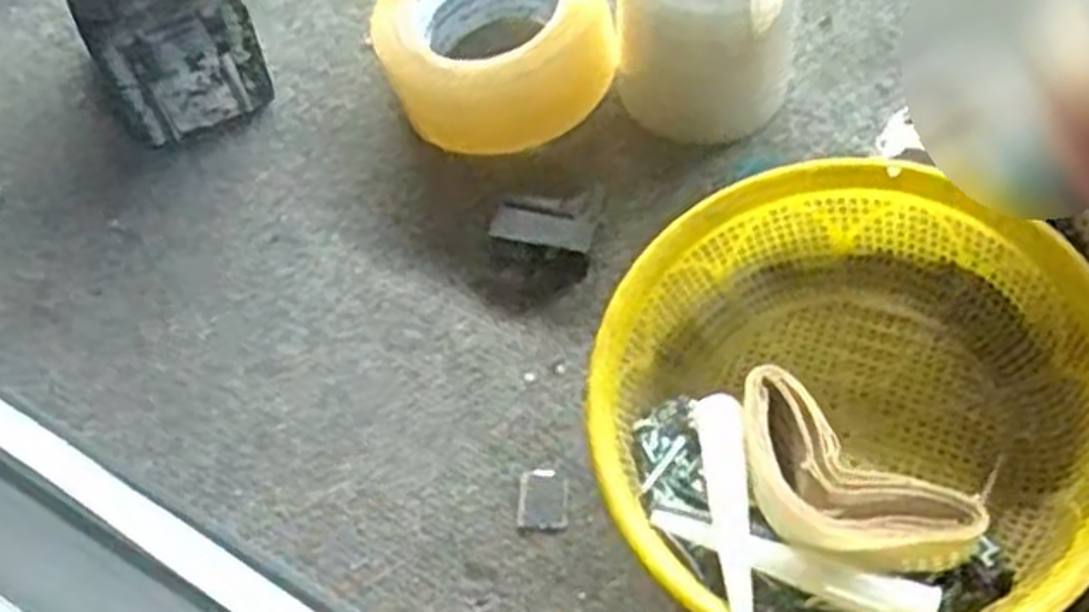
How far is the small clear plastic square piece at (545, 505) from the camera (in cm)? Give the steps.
Endpoints: (543, 469), (543, 532)
Physical span ≈ 2.7 cm
Span in pixels = 532 − 469 = 63 px
Focal length ≈ 1110 px
Depth = focal length × physical span ÷ span in pixels = 1110 × 2.7 ÷ 63 = 47.6 cm
